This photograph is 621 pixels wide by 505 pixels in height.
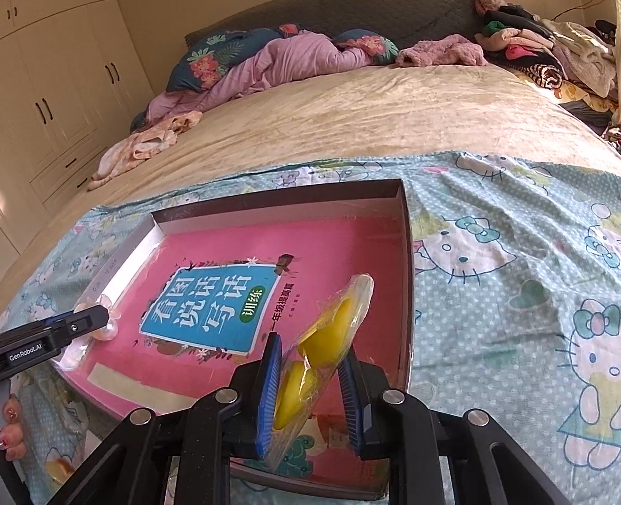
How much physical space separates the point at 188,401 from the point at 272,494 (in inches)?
3.29

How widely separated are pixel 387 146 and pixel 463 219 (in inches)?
7.82

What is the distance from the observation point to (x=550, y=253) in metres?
0.165

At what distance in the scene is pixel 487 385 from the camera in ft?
0.397

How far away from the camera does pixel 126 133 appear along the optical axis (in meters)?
2.070

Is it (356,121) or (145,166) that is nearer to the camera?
(356,121)

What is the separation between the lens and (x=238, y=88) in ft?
4.033

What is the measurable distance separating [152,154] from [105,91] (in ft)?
6.245

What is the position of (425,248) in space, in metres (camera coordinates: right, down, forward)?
(0.091, -0.004, 0.213)

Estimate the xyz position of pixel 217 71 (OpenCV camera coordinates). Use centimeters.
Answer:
(-44.2, -88.7, 112.1)

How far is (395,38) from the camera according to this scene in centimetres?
131.3

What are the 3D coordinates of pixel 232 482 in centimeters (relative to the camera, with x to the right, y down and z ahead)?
(-4.4, 12.5, 11.4)

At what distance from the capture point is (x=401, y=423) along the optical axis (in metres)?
0.059

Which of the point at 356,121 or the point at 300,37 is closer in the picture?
the point at 356,121

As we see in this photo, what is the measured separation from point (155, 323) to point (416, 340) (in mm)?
209

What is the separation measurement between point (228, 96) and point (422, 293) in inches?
56.52

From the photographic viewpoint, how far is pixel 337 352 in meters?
0.101

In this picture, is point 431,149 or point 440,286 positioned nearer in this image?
point 440,286

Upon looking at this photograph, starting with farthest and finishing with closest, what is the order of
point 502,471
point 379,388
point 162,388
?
point 162,388, point 379,388, point 502,471

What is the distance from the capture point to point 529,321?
0.446ft

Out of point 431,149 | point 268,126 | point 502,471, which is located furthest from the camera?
point 268,126

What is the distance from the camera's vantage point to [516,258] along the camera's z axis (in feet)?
0.576

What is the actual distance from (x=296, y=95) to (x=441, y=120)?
1.940ft
